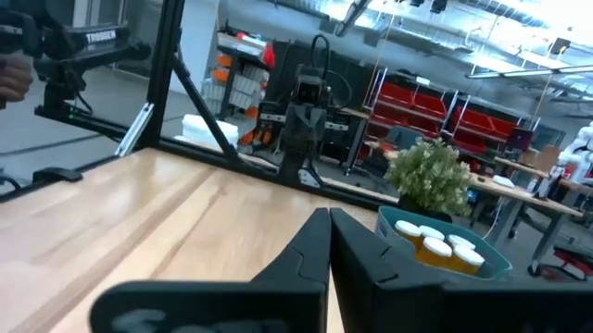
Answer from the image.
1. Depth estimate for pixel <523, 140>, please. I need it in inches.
Depth: 146.3 inches.
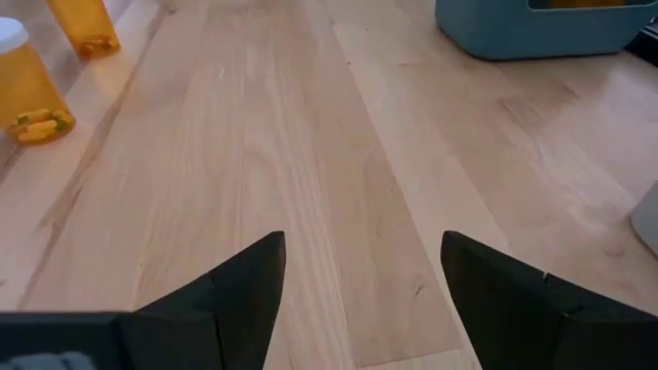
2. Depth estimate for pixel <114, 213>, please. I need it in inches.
Depth: 7.2 inches.
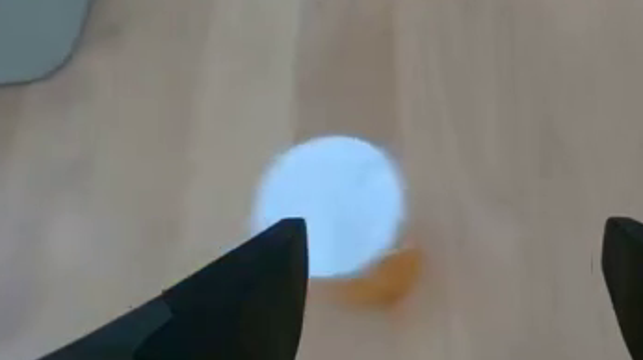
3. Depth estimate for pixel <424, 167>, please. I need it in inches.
Depth: 9.7 inches.
